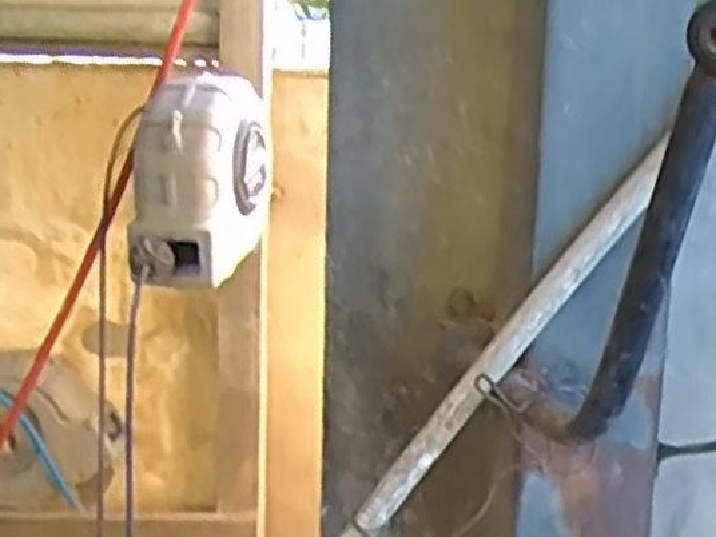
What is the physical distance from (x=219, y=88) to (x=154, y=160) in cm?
15.8

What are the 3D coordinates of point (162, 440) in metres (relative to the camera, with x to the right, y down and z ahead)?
(-0.382, 0.336, 1.995)

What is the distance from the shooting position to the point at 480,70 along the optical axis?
0.77m

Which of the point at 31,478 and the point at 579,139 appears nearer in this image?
the point at 579,139

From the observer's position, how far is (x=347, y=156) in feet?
2.56

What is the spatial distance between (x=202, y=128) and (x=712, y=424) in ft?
3.00

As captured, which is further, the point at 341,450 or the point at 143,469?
the point at 143,469

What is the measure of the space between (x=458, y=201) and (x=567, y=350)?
163 millimetres

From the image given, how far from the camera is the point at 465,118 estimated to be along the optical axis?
775 mm

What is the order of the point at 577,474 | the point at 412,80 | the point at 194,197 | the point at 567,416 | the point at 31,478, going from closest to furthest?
the point at 567,416
the point at 577,474
the point at 412,80
the point at 194,197
the point at 31,478

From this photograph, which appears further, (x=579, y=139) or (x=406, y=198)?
(x=406, y=198)

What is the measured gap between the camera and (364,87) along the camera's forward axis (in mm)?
779

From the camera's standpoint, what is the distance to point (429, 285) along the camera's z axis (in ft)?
2.62

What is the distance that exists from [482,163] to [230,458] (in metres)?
1.21

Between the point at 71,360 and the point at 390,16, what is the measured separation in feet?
4.02

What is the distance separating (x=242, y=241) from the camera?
1.56 m

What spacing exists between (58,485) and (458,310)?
132.8cm

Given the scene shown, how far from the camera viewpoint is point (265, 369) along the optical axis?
193.5 centimetres

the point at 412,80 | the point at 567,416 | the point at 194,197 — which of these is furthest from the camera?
the point at 194,197

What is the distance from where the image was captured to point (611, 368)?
1.803ft

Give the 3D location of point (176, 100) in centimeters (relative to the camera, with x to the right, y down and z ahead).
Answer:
(-26.7, -24.8, 150.8)

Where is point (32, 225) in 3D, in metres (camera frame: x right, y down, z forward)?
(-0.621, -0.083, 1.959)

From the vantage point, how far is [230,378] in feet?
5.82
